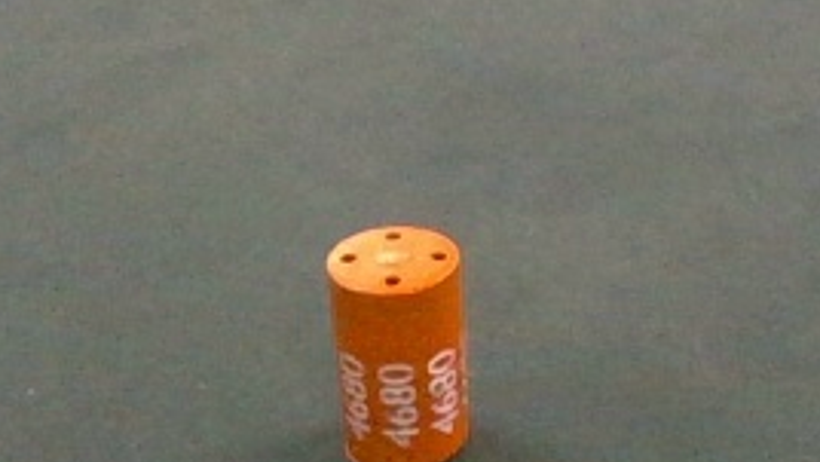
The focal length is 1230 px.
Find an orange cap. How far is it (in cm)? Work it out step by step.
Position in the image: (393, 273)
Opposite edges: (339, 355), (464, 348)
Apparent size = √((464 - 339)² + (355 - 348)²) = 125 px
Real size ≈ 4.1 cm
Distance from the camera = focal length × real size / apparent size = 1230 × 4.1 / 125 = 40.3 cm
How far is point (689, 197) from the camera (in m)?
0.630
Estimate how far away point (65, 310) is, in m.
0.525
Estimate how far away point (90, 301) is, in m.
0.533
